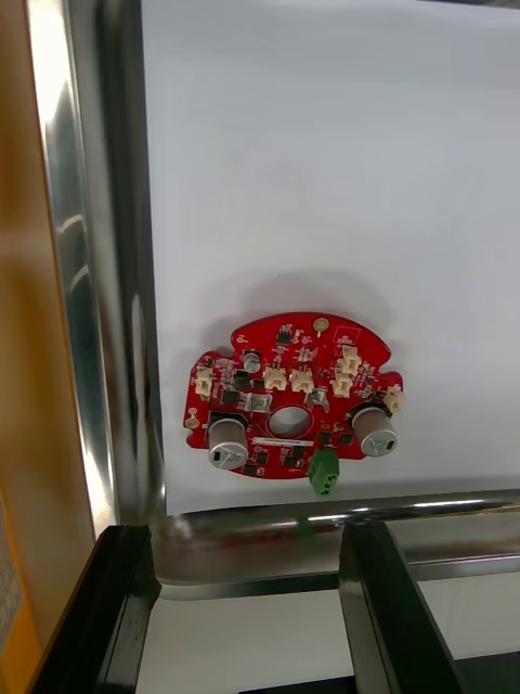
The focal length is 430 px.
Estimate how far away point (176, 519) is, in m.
0.201
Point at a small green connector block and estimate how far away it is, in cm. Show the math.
Position in the image: (324, 471)
Edge pixels: (323, 449), (323, 495)
Size in the image = 495 − 449 = 46 px
Real size ≈ 2.1 cm
Distance = focal length × real size ÷ size in the image = 430 × 2.1 ÷ 46 = 19.6 cm
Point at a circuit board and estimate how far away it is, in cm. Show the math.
Position in the image: (327, 370)
Edge pixels: (187, 395), (399, 395)
Size in the image = 399 − 187 = 212 px
Real size ≈ 8.7 cm
Distance = focal length × real size ÷ size in the image = 430 × 8.7 ÷ 212 = 17.6 cm
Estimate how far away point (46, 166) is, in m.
0.119
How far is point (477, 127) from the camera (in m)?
0.158
